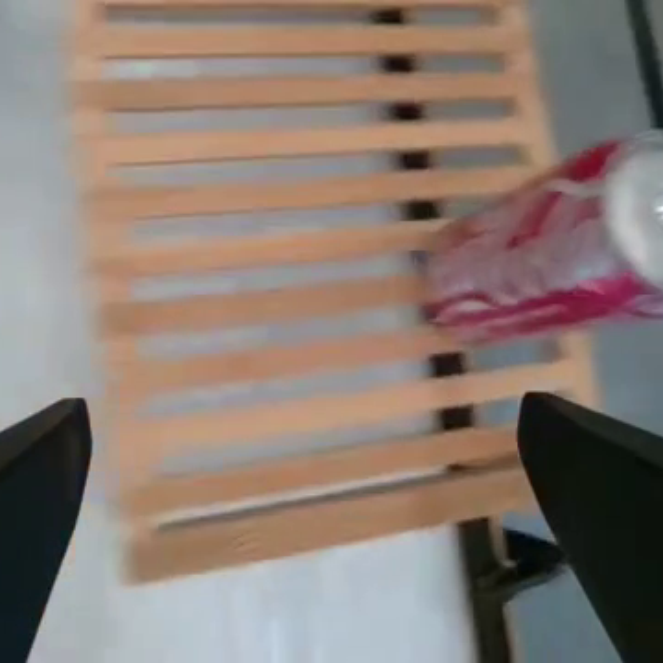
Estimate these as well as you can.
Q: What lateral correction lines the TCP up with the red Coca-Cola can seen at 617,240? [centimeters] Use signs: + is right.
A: 10.5
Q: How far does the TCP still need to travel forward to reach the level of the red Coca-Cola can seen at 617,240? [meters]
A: 0.087
